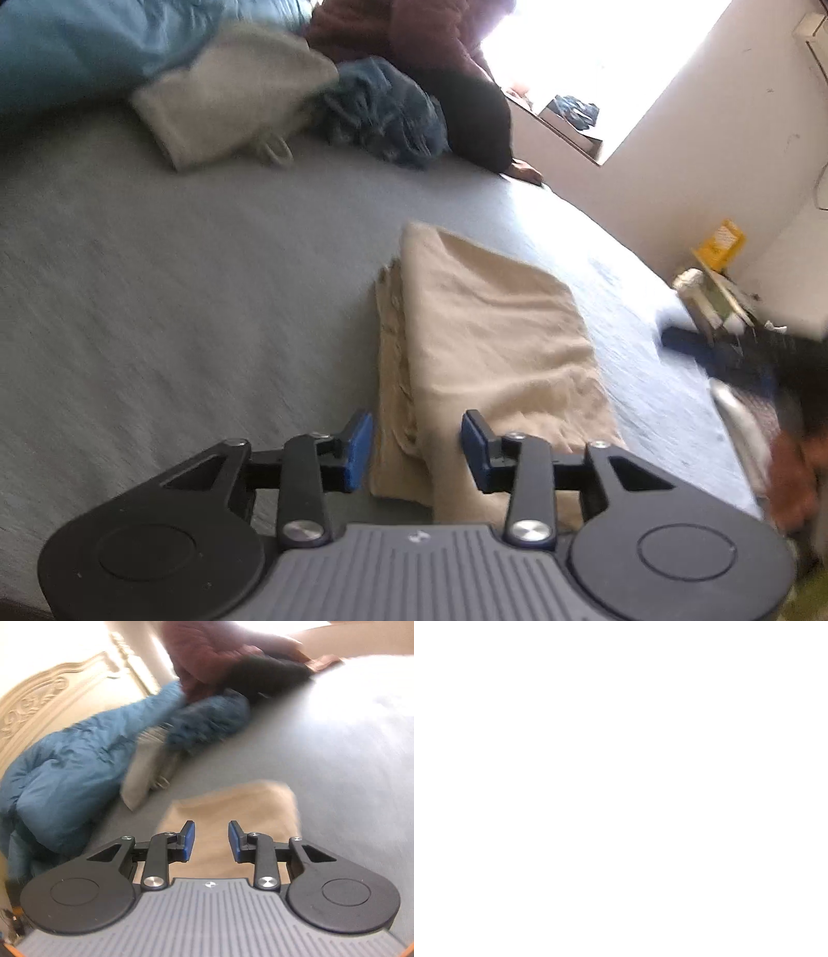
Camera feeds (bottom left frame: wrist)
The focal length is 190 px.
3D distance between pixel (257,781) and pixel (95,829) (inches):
23.8
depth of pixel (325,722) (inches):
16.0
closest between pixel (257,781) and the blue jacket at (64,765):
pixel (257,781)
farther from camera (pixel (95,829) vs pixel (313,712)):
pixel (95,829)
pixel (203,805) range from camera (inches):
12.3
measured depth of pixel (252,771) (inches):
16.7
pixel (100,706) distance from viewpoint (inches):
45.2
